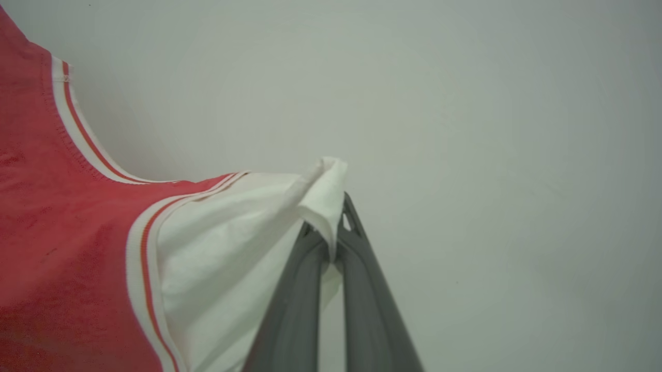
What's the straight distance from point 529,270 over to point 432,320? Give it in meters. 0.139 meters
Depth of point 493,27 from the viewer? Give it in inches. 10.5 inches
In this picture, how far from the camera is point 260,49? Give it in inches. 11.2 inches
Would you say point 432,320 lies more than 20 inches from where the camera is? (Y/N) N
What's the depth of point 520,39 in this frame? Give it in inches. 10.5 inches
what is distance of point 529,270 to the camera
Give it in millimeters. 312 millimeters
